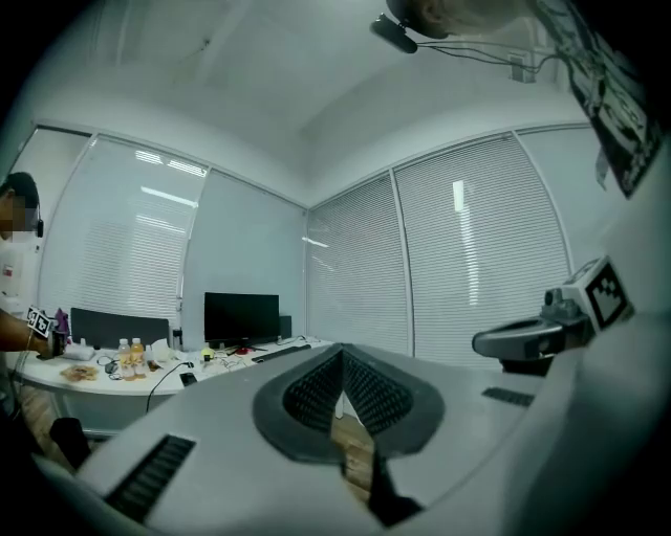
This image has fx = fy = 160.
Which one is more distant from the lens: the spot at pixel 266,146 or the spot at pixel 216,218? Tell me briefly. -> The spot at pixel 266,146.
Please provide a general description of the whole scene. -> The photo is a wide-angle view of an indoor room with pale walls and large glass panels, some of which are covered by blinds. A white table in the background holds various items, and people are partly visible at the left edge and in the upper right. Part of a gripper with dark, textured fingers occupies the foreground.
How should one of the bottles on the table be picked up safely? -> It should be grasped gently but firmly around its body and kept upright while it is lifted.
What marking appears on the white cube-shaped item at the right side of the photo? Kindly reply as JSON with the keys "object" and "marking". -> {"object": "white cube-shaped item", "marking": "black and white square-patterned marker"}
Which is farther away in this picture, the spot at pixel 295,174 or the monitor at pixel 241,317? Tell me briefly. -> the spot at pixel 295,174
